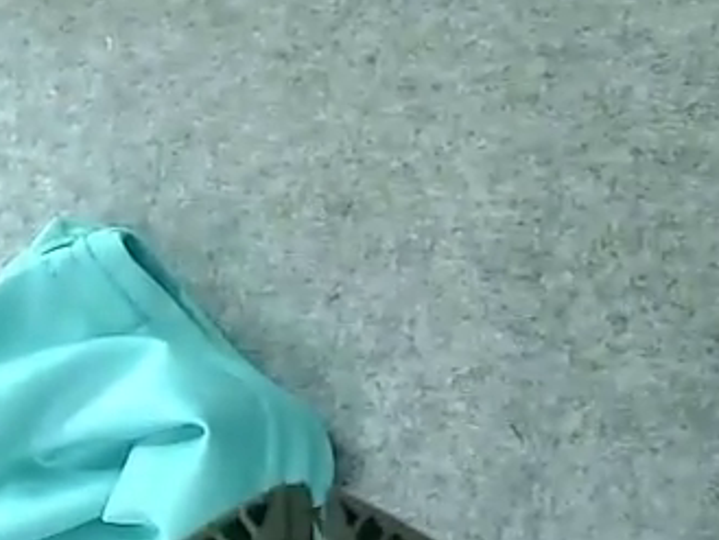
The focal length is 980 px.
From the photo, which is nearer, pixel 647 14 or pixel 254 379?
pixel 254 379

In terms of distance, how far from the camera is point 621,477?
1.063 feet

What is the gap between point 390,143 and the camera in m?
0.389

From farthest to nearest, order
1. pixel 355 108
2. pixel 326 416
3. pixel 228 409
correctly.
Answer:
1. pixel 355 108
2. pixel 326 416
3. pixel 228 409

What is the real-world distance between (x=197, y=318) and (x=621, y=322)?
15.0 cm

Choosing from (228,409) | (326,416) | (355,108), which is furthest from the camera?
(355,108)

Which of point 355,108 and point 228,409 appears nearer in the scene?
point 228,409

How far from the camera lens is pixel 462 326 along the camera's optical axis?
0.356 m

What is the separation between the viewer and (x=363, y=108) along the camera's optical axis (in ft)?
1.305

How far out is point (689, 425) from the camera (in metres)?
0.325

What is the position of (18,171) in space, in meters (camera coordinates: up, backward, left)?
(0.041, -0.425, 0.144)

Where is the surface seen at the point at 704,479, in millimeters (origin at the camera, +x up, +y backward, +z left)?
(-69, -318, -113)

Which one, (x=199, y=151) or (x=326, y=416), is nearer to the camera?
(x=326, y=416)

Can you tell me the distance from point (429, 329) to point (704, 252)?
0.100 m

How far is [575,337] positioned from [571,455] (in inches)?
1.65

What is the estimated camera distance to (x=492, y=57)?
15.43 inches

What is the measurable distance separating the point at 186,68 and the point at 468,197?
0.137 m

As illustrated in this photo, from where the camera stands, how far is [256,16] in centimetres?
42.6

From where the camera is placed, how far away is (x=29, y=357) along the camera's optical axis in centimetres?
31.8

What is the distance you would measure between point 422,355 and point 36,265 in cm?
13.7

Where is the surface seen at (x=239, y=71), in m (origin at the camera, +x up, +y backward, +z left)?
(0.082, -0.418, 0.050)

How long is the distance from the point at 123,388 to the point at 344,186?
0.124 metres

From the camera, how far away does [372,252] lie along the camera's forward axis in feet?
1.229
